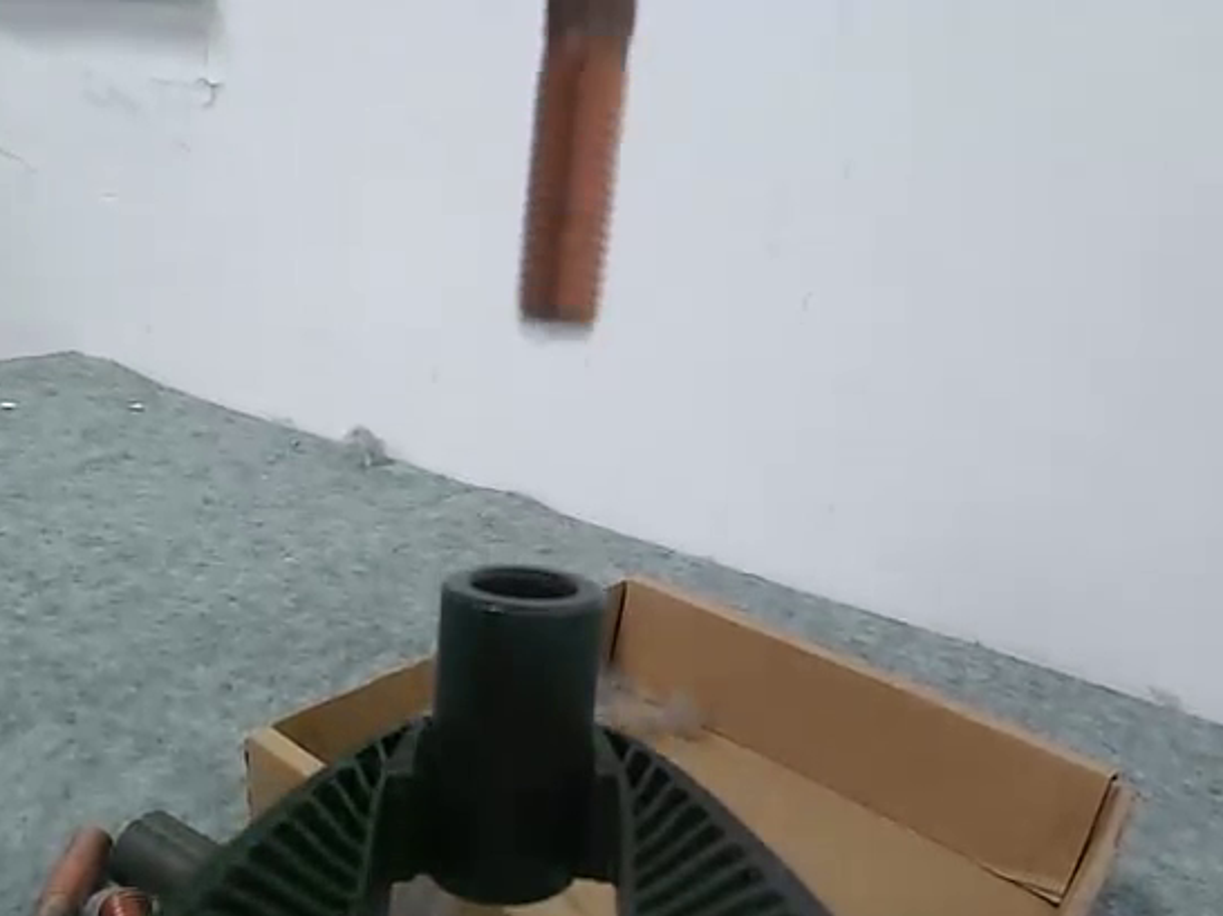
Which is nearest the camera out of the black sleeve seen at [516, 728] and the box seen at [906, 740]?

The closer one is the black sleeve.

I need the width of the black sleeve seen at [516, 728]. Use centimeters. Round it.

2 cm

